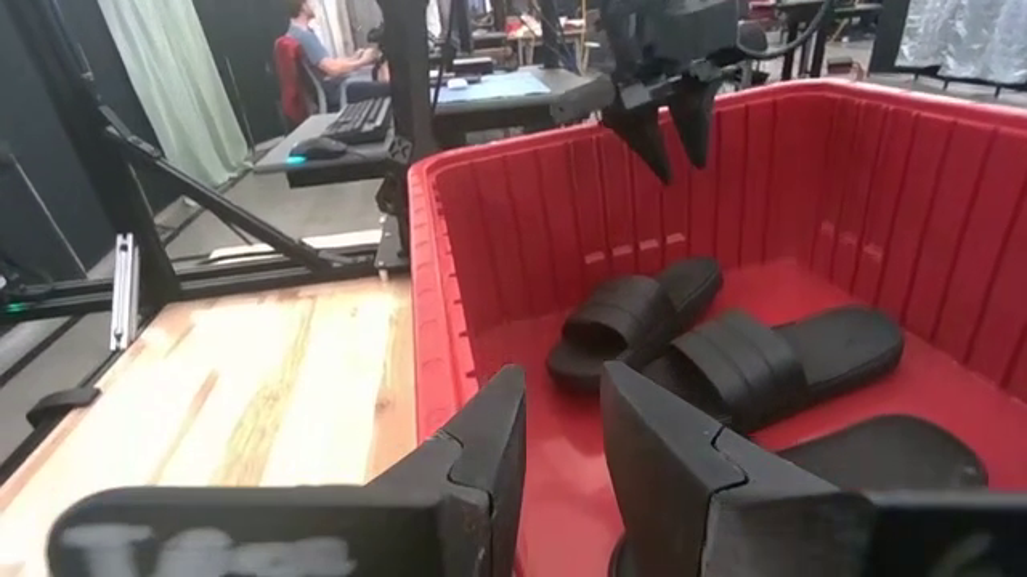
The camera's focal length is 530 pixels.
Q: is the black slide at (639,310) over 2 in wide
A: yes
